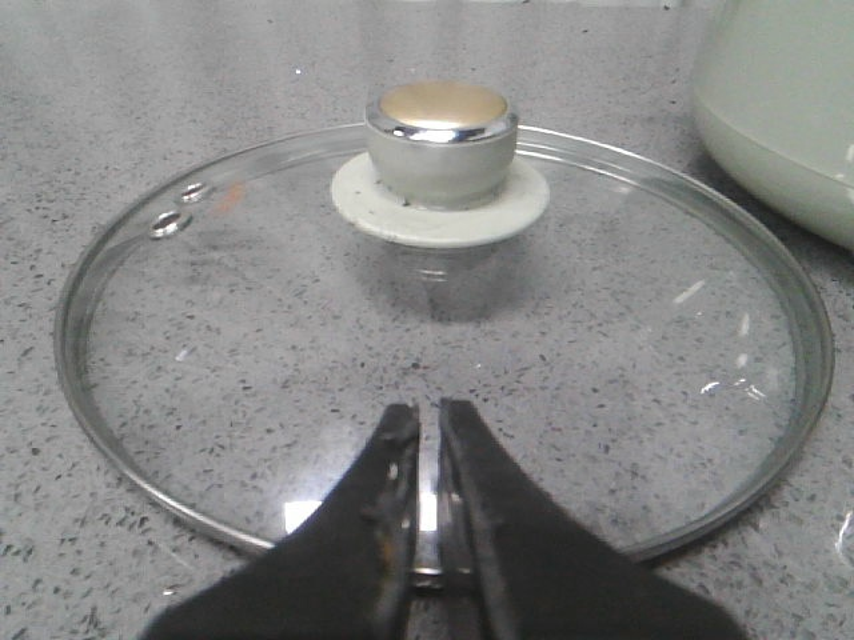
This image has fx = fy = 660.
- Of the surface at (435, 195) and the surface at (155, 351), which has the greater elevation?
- the surface at (435, 195)
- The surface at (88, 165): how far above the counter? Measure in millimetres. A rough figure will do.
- 0 mm
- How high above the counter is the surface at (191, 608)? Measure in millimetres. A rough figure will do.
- 78 mm
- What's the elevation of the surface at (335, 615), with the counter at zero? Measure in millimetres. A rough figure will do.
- 78 mm
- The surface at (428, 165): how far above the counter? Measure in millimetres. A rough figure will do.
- 54 mm
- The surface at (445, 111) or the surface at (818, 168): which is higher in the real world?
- the surface at (445, 111)
